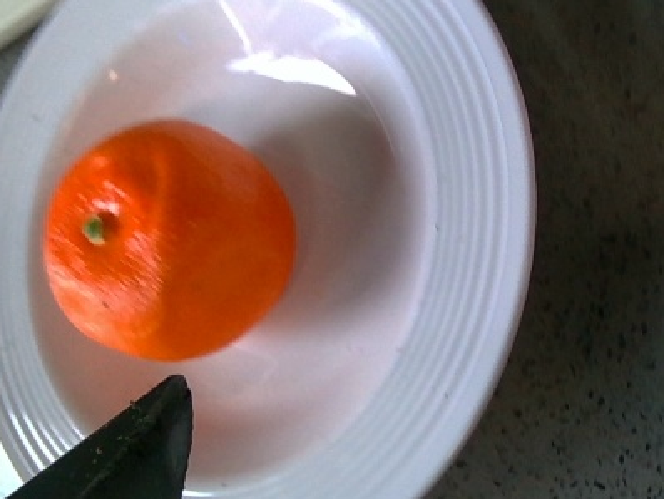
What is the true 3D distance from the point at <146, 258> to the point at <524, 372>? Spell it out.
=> Eleven centimetres.
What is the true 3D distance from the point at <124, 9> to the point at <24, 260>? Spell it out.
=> Nine centimetres.
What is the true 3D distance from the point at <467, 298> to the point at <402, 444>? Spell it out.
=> Four centimetres.
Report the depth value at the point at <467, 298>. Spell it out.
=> Seventeen centimetres.
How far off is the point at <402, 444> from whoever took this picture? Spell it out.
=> Seventeen centimetres.
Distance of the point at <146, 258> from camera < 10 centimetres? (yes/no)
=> No.
